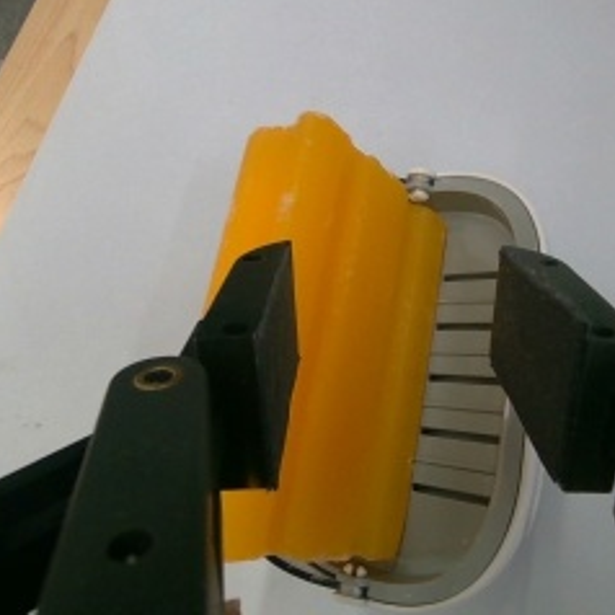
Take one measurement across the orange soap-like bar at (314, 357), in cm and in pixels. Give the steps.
Actual size ~ 11.4 cm
Endpoints: (286, 554), (346, 135)
Apparent size = sqrt((346 - 286)**2 + (554 - 135)**2) = 423 px
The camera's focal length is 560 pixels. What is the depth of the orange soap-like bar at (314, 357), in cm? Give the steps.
Distance = focal length * actual size / apparent size = 560 * 11.4 / 423 = 15.1 cm
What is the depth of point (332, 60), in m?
0.26
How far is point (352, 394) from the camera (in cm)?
15.5
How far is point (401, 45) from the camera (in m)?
0.26
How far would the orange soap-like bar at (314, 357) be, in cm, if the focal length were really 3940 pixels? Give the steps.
Distance = focal length * actual size / apparent size = 3940 * 11.4 / 423 = 106.2 cm
